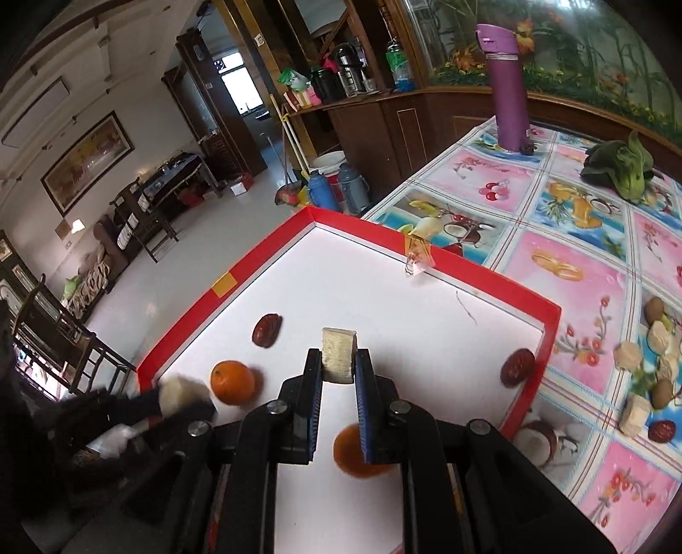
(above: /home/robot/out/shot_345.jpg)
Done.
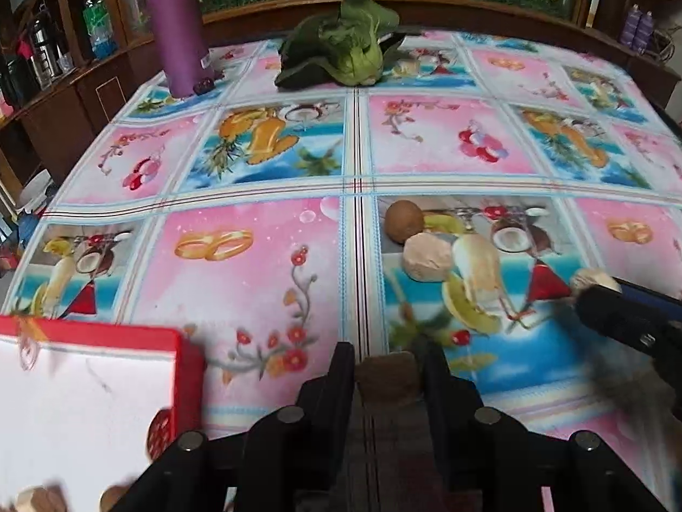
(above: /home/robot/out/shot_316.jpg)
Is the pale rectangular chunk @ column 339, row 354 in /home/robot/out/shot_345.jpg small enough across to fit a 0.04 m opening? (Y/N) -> Y
